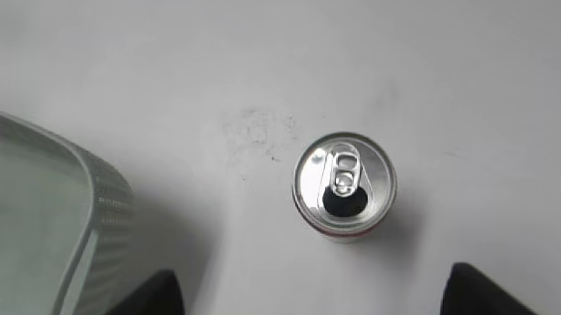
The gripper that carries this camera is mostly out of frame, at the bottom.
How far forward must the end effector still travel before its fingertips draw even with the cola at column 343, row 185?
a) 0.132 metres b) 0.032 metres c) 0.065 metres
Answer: a) 0.132 metres
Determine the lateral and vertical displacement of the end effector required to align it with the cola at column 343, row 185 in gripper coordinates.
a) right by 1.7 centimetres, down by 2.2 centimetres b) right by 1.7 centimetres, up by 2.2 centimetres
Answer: a) right by 1.7 centimetres, down by 2.2 centimetres
